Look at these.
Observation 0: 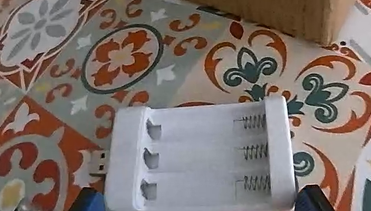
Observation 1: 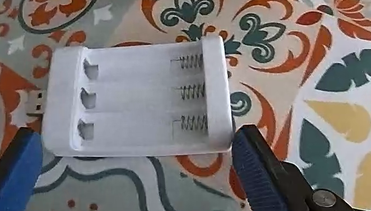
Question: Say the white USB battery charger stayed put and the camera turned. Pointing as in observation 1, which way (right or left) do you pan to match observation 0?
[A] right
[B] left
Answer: B

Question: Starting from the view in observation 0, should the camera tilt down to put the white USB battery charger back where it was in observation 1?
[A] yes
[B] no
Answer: A

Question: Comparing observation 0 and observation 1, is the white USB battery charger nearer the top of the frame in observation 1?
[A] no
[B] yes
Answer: B

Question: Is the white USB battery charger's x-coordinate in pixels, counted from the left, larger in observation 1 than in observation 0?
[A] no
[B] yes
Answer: A

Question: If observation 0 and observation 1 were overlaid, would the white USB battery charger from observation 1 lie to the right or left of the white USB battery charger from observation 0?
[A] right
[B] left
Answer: B

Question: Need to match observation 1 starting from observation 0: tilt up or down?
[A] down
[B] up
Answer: A

